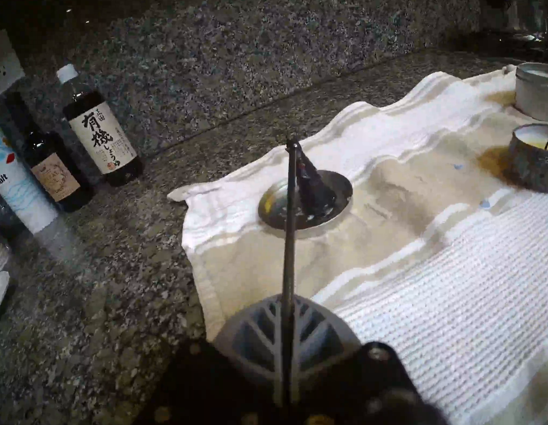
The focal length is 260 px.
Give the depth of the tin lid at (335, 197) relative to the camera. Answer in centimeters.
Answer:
Maybe 21.0 cm.
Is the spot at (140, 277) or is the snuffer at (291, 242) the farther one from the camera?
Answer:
The spot at (140, 277) is farther.
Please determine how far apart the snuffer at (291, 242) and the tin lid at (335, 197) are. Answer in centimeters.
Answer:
They're about 9.7 cm apart.
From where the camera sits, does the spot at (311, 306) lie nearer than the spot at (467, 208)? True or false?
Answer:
true
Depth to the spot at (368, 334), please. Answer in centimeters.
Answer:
Roughly 12.3 cm.
